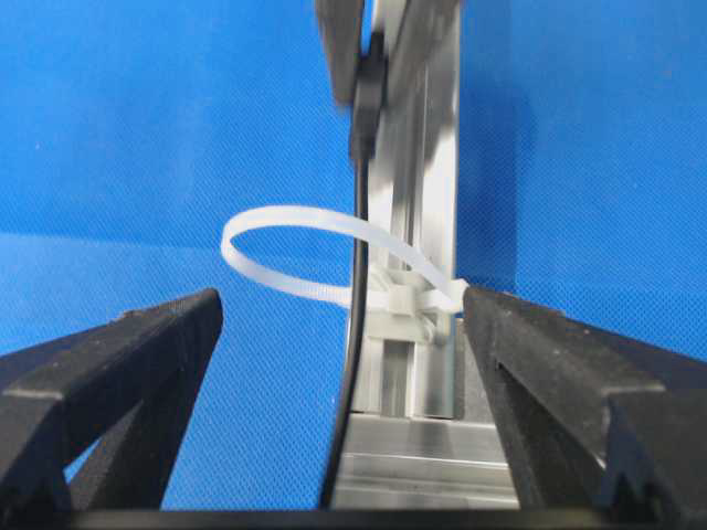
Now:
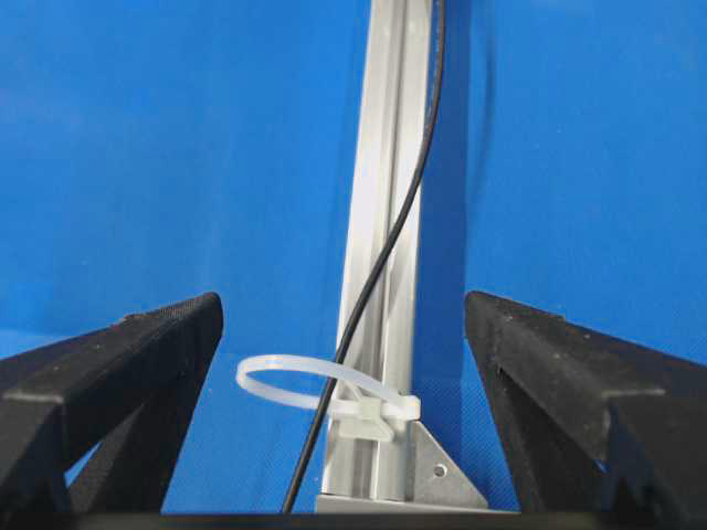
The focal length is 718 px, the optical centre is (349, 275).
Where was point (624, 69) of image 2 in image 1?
out of view
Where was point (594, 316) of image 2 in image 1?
[682, 197]
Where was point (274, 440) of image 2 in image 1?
[280, 354]
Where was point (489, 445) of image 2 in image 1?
hidden
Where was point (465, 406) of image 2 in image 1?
hidden
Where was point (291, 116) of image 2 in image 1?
out of view
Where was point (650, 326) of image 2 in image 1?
out of view
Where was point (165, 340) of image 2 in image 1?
on the gripper
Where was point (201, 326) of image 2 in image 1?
on the gripper
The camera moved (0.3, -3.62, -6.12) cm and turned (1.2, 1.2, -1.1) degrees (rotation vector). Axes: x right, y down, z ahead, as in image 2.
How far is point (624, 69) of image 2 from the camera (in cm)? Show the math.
In image 1: out of view, so can't triangulate
Depth by eye ≈ 35.9 cm
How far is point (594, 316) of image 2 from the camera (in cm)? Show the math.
In image 1: (682, 197)
Lens distortion: small
Without the rotation = (682, 197) rotated by (-1.2, -1.2, 1.1) degrees = (665, 219)
Parallax in y = 219 - 316 = -97 px
Pixels from centre = 219 - 275 = -56 px
Depth = (focal length · move down - pixels from centre · move ahead) / parallax = (718 · (-3.62) - (-56) · (-6.12)) / (-97) = (-2599.16 - 342.72) / (-97) = -2941.88 / (-97) = 30.3 cm
